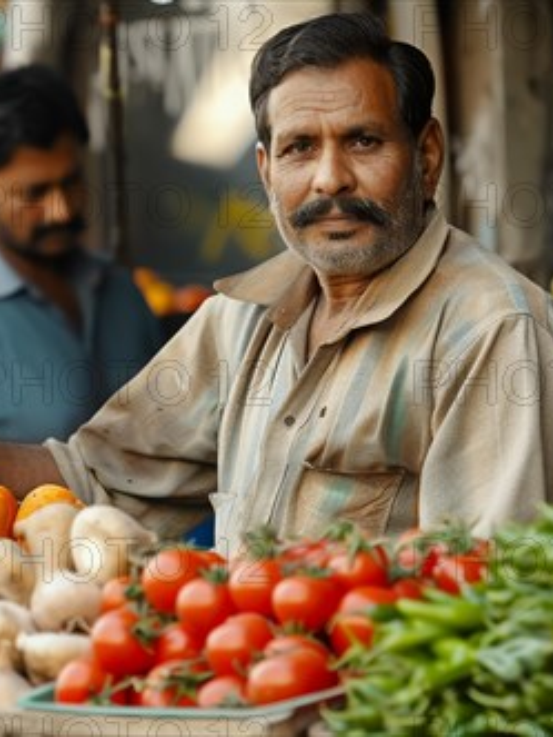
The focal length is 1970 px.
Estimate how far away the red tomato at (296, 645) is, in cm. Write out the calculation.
Edges: (262, 651), (330, 651)
True span ~ 9.2 cm
Span in pixels = 330 - 262 = 68 px
Depth = focal length * true span / span in pixels = 1970 * 9.2 / 68 = 266.5 cm
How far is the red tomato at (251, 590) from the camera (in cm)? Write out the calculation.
Edges: (261, 557), (261, 615)
True span ~ 8.1 cm
Span in pixels = 615 - 557 = 58 px
Depth = focal length * true span / span in pixels = 1970 * 8.1 / 58 = 275.1 cm
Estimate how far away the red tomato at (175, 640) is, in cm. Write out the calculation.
Edges: (156, 643), (200, 643)
True span ~ 6.2 cm
Span in pixels = 200 - 156 = 44 px
Depth = focal length * true span / span in pixels = 1970 * 6.2 / 44 = 277.6 cm
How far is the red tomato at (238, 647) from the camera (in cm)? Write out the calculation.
Edges: (259, 614), (211, 670)
True span ~ 10.0 cm
Span in pixels = sqrt((259 - 211)**2 + (670 - 614)**2) = 74 px
Depth = focal length * true span / span in pixels = 1970 * 10.0 / 74 = 266.2 cm
